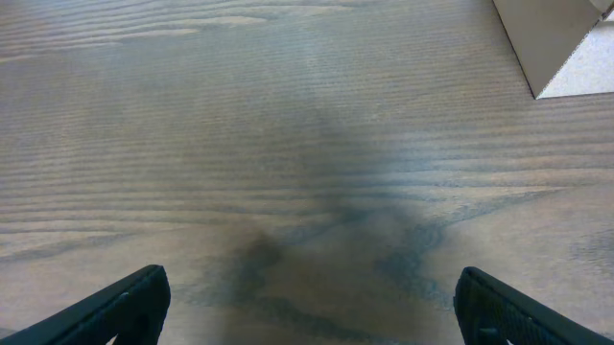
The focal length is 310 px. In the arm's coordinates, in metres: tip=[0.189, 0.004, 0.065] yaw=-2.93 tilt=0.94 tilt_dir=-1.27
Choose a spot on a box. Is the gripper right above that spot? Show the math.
Box: pixel (559, 30)
Going straight down, the gripper lands at: (324, 304)
Error right in the image ≈ 0.140 m
Error up in the image ≈ 0.141 m
Image right, in the arm's axes = (cos(yaw), sin(yaw)) = (cos(-2.93), sin(-2.93)) = (-0.978, -0.210)
Image up, in the arm's axes = (-sin(yaw), cos(yaw)) = (0.210, -0.978)
Move = error right * image right + error up * image up = 0.140 * (-0.978, -0.210) + 0.141 * (0.210, -0.978) = (-0.107, -0.167) m
Target = tip + move = (0.189, 0.004) + (-0.107, -0.167) = (0.082, -0.163) m
Distance to move = sqrt((-0.107)^2 + (-0.167)^2) = 0.198 m
Lined up (within 0.02 m)? 0.198 >= 0.02, so no
